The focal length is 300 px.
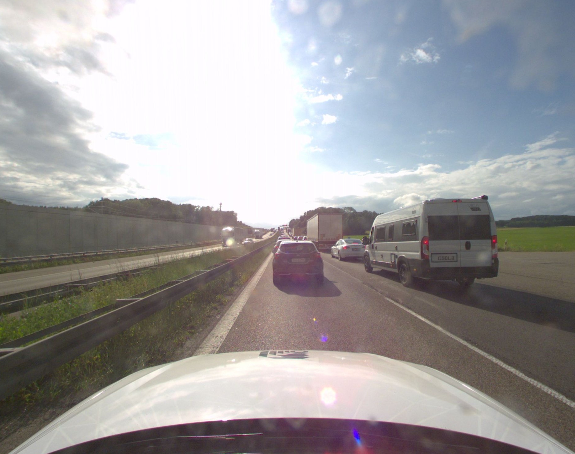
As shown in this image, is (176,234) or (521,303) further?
(176,234)

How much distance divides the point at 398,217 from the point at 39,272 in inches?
872

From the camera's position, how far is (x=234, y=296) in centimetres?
799

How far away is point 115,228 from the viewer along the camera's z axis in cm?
4375

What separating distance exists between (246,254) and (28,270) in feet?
56.9

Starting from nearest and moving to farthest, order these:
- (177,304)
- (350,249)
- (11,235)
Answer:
(177,304), (350,249), (11,235)

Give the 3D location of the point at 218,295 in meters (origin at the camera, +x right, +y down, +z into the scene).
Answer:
(-1.76, 1.73, 7.50)

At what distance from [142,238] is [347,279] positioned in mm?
49761

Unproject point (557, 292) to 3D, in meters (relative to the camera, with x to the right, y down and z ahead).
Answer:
(6.98, 1.69, 7.87)

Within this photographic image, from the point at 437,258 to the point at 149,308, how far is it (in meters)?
7.16

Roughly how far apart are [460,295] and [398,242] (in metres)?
2.50

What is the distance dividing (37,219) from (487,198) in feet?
123

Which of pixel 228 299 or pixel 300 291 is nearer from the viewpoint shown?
pixel 228 299

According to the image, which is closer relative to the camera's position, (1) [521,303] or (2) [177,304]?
(2) [177,304]

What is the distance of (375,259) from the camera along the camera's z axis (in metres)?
12.1

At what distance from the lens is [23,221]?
28.1 metres

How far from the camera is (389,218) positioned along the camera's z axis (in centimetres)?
1064

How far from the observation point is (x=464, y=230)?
30.5 feet

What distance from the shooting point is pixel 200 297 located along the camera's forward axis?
23.9 ft

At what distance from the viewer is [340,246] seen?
65.3 ft

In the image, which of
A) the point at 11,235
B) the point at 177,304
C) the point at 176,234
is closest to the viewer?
the point at 177,304

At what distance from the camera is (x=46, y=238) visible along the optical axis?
3071 centimetres

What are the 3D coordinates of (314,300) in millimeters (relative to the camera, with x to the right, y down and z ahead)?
(668, 1796, 7316)
